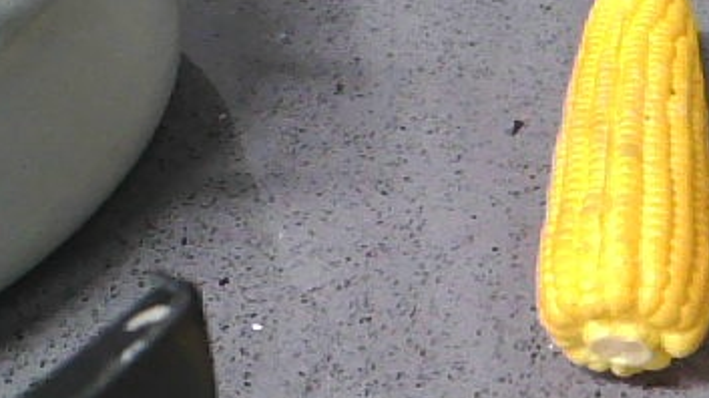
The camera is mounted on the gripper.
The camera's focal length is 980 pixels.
the corn at (627, 234) distance (gripper tips): 0.162 m.
the pot at (17, 33) depth along approach from fingertips: 0.183 m.
the pot at (17, 33) lateral displacement from the jaws: Left by 0.141 m.
